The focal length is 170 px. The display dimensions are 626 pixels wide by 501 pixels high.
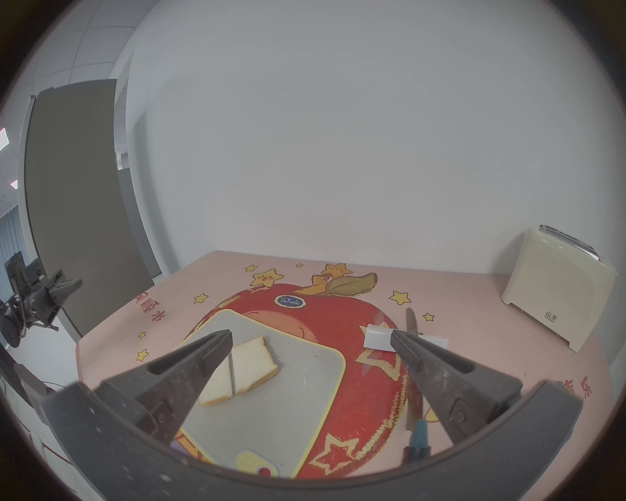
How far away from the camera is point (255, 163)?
37.7 cm

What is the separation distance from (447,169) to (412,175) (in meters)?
0.066

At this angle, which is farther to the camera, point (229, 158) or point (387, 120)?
point (229, 158)

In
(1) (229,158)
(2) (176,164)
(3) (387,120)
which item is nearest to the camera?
(3) (387,120)

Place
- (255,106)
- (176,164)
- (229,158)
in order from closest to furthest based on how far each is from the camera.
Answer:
(255,106)
(229,158)
(176,164)

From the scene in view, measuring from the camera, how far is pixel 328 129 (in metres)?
0.282

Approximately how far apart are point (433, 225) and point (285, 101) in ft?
1.285

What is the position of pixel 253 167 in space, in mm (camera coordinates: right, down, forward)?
(-145, -206, 385)

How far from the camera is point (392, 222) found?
1.071 feet

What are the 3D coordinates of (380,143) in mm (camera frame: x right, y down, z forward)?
(123, -193, 261)

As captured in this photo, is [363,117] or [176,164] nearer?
[363,117]

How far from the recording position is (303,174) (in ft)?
1.143

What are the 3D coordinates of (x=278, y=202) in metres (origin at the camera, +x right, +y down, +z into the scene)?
(-0.083, -0.119, 0.410)

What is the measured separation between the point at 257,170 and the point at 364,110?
0.898 ft

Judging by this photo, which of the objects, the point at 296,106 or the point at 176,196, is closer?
the point at 296,106

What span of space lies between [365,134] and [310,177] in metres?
0.141

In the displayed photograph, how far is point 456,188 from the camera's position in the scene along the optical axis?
9.52 inches

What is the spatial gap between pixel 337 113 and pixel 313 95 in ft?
0.207

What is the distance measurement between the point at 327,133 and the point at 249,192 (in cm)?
25.2

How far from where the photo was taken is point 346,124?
0.872 feet

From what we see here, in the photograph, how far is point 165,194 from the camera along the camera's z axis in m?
0.587

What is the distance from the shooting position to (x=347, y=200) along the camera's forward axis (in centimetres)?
34.2
